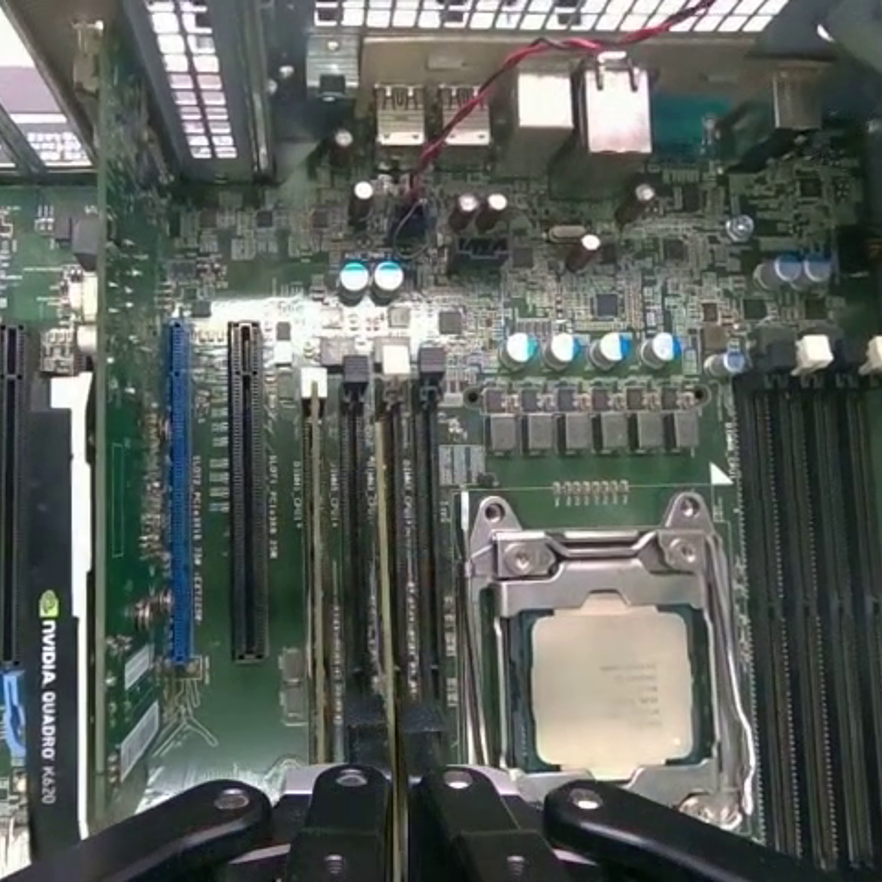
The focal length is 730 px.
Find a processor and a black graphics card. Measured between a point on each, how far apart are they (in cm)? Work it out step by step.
Processor: pixel (638, 689), depth: about 19.3 cm
Black graphics card: pixel (54, 627), depth: about 12.7 cm
Difference in the image plane: about 13.3 cm
Depth difference = 19.3 - 12.7 = 6.6 cm
Total distance = sqrt(difference in the image plane^2 + depth difference^2) = sqrt(13.3^2 + 6.6^2) = 14.8 cm
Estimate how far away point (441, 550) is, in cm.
20.0
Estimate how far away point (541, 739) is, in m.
0.19
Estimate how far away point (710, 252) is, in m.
0.21
